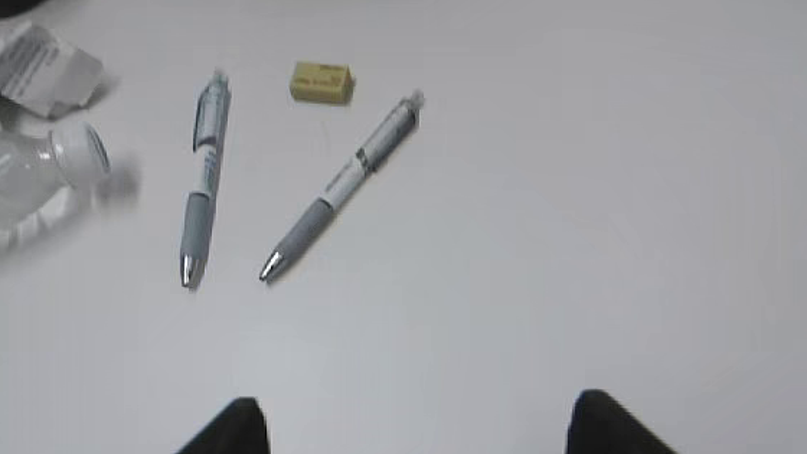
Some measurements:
Considering only the image's vertical axis, the way the eraser lies from the bottle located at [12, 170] is up.
The bottle, compared to the eraser, appears on the left side in the image.
